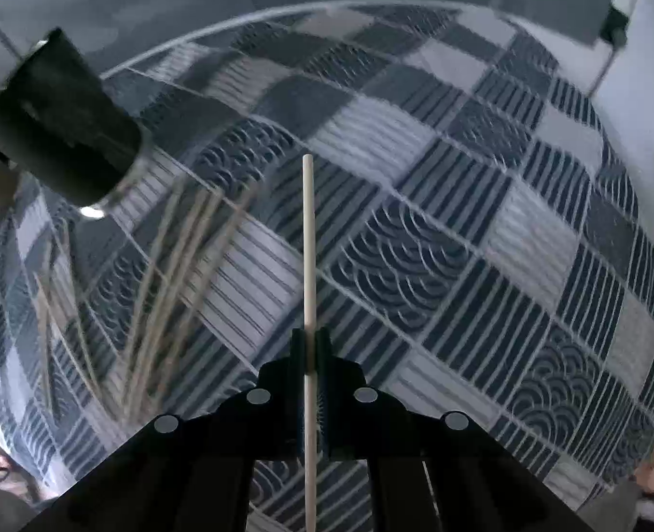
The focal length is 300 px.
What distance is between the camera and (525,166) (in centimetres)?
19.7

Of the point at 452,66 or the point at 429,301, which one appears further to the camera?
the point at 452,66

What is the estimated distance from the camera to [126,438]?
0.162m

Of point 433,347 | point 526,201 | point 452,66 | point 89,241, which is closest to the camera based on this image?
point 433,347

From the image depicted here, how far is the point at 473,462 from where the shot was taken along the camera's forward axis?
5.3 centimetres

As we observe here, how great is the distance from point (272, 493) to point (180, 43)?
0.528 meters

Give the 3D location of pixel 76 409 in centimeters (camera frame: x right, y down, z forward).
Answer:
(-22.0, 13.1, 17.0)

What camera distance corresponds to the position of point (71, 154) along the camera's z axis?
0.158 m

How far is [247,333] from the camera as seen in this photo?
7.10 inches

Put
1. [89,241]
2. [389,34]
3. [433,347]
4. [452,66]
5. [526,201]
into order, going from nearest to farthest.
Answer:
[433,347], [526,201], [89,241], [452,66], [389,34]

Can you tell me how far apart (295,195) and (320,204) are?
0.020 metres

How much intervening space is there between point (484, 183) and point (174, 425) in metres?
0.232

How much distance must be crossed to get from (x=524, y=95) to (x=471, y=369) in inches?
10.86

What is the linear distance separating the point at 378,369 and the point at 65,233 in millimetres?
330

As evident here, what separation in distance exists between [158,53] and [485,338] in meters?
0.523

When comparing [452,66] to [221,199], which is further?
[452,66]

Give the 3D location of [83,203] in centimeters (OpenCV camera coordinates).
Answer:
(-23.1, -6.1, 20.9)

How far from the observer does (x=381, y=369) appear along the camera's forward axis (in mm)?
168

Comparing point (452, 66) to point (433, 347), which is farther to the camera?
point (452, 66)

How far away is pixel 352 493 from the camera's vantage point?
0.144m

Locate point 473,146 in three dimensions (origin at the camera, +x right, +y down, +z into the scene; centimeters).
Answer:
(12.0, -9.5, 20.6)

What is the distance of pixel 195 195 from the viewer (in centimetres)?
21.5

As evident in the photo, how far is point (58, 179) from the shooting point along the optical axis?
0.547 ft
